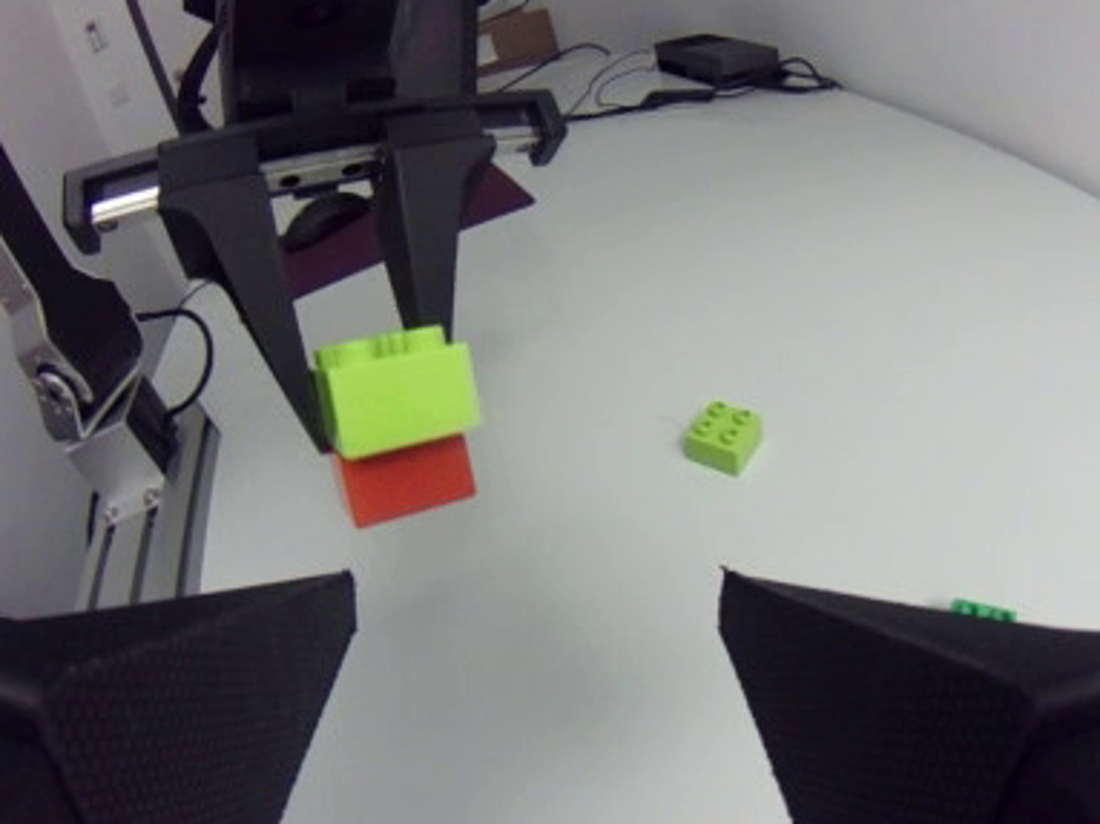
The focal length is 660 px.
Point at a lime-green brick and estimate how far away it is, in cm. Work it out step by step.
Pixel: (394, 380)
Edge pixels: (324, 406), (473, 376)
Size in the image = √((473 - 324)² + (406 - 376)²) = 152 px
Real size ≈ 3.3 cm
Depth = focal length × real size / size in the image = 660 × 3.3 / 152 = 14.3 cm
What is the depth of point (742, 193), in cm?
59.9
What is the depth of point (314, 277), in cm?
69.2
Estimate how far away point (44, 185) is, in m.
1.726
